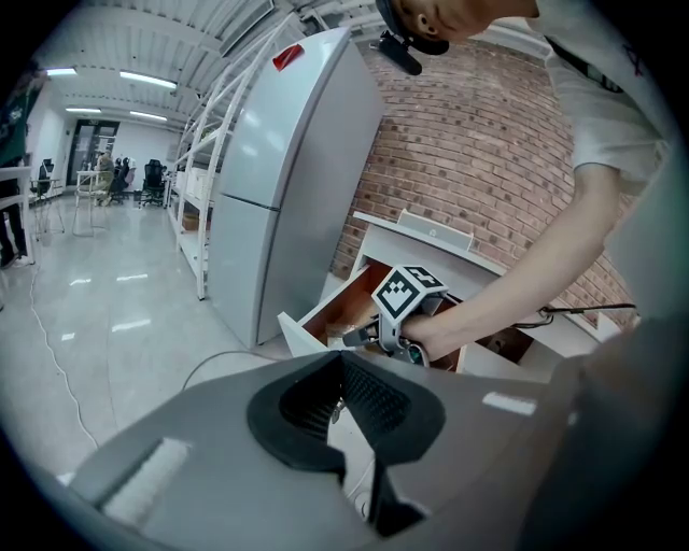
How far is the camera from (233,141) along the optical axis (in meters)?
0.559

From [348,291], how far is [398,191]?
0.740m

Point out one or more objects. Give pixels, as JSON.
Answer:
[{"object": "red label", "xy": [287, 56]}]

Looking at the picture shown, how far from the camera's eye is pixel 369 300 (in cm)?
47.8

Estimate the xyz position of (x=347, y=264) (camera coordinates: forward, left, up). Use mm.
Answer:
(1059, -35, 64)

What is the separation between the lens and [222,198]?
2.061 ft

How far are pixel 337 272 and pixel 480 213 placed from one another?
0.910m

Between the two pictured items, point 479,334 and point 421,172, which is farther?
point 421,172

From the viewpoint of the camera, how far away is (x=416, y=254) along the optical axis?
1.123 ft

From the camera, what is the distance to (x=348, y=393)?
9.4cm

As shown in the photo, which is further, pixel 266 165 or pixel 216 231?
pixel 216 231

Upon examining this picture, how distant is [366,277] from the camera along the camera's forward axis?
457 millimetres

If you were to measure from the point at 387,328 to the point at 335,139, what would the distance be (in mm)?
725

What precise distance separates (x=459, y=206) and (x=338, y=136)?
0.669 metres

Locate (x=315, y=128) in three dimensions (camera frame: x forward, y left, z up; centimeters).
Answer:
(45.7, 9.1, 51.5)

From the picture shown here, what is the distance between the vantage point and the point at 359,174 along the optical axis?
2.759 ft

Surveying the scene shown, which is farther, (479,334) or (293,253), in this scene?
(293,253)

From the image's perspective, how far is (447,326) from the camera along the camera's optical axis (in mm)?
185
